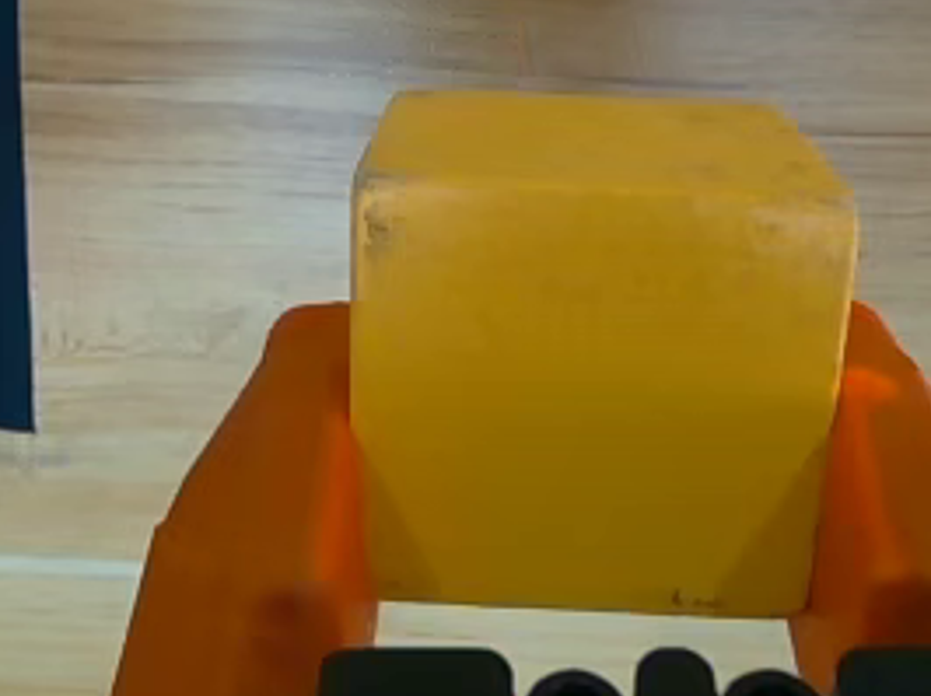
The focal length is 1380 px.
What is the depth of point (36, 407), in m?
0.26
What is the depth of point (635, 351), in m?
0.12
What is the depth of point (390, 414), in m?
0.12
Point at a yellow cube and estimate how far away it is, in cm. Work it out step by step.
Location: (600, 281)
Opposite edges: (354, 346), (836, 360)
Apparent span = sqrt((836 - 354)**2 + (360 - 346)**2) = 482 px
True span ~ 4.2 cm
Distance = focal length * true span / apparent span = 1380 * 4.2 / 482 = 12.0 cm
